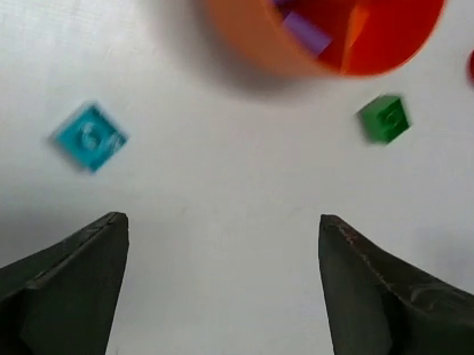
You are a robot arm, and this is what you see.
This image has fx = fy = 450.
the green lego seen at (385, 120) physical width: 4 centimetres
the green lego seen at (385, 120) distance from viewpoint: 38 centimetres
